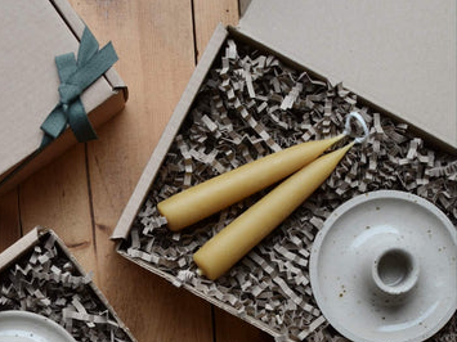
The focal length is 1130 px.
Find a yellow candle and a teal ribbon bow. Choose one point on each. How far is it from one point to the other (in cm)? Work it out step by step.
Yellow candle: pixel (238, 184), depth ≈ 77.7 cm
Teal ribbon bow: pixel (76, 86), depth ≈ 75.3 cm
Gap in the image plane ≈ 12.6 cm
Depth gap = 77.7 - 75.3 = 2.4 cm
Total distance = sqrt(gap in the image plane^2 + depth gap^2) = sqrt(12.6^2 + 2.4^2) = 12.8 cm
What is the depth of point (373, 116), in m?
0.79
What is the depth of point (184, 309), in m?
0.83
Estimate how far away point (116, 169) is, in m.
0.83
